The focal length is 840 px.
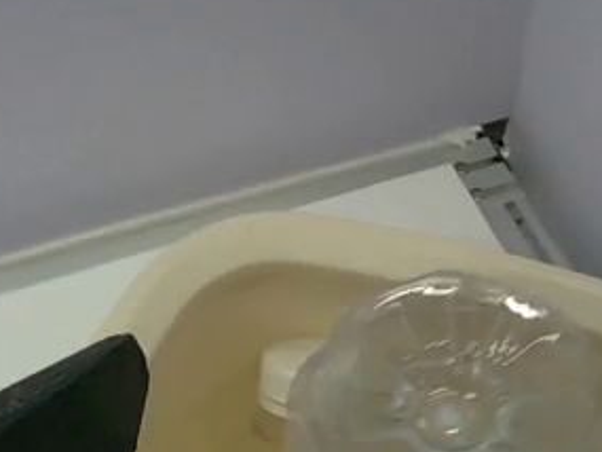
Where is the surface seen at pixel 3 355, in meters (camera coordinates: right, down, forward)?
(-0.190, 0.084, 0.563)

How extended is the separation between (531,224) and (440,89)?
12.7 cm

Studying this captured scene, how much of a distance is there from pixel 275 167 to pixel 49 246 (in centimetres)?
17.1

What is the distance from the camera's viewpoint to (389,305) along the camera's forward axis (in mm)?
270

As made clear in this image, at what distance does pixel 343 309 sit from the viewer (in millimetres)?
277

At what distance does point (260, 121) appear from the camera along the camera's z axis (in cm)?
59.9

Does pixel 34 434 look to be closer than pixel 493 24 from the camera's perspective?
Yes

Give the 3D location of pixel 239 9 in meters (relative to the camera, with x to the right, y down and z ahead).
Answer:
(-0.036, -0.132, 0.523)

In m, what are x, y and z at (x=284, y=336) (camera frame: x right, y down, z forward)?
(-0.005, 0.038, 0.287)

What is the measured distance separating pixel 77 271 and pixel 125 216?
0.175 ft

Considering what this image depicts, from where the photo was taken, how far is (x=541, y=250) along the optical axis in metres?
0.624

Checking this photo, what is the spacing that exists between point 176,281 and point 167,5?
282 millimetres

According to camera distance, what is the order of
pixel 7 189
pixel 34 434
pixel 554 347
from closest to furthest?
1. pixel 34 434
2. pixel 554 347
3. pixel 7 189

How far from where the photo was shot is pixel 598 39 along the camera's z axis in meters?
0.518

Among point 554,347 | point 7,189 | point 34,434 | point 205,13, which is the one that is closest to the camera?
point 34,434

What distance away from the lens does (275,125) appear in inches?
23.91

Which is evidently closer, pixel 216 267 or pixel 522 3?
pixel 216 267

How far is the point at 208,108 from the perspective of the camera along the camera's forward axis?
576 mm

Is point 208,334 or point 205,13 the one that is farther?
point 205,13

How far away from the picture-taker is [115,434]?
14.0 centimetres

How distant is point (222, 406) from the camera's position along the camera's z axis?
0.299m

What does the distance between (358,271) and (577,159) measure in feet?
1.214

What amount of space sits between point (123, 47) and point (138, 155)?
0.091 m
